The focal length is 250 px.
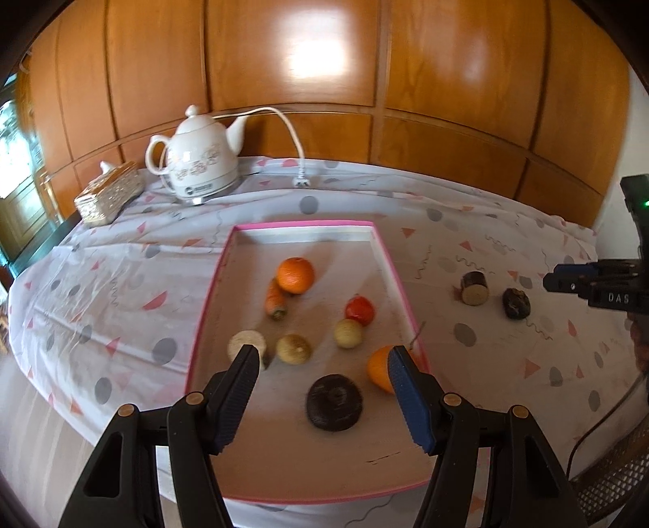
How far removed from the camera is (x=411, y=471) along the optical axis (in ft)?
0.464

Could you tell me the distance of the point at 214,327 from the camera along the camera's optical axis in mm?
228

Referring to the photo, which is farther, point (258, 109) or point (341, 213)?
point (258, 109)

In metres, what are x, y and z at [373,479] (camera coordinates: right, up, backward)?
(0.037, -0.145, -0.139)

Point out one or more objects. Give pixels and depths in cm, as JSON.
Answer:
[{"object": "orange", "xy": [379, 367], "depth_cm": 17.6}, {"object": "dark round disc", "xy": [334, 401], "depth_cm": 16.5}]

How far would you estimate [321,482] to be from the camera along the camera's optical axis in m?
0.138

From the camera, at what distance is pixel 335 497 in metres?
0.128

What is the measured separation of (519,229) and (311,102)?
1.666ft

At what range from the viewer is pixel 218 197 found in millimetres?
422

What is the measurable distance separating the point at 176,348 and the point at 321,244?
0.220m

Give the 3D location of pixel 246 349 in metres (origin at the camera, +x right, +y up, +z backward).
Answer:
(-0.035, -0.030, -0.106)

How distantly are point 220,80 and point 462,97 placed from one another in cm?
52.8

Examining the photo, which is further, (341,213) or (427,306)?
(341,213)

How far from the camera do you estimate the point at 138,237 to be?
359 millimetres

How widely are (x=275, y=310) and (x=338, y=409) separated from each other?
108 mm

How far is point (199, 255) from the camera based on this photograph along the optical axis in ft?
1.043

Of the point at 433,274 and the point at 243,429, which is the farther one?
the point at 433,274

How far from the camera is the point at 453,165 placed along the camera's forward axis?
465 millimetres
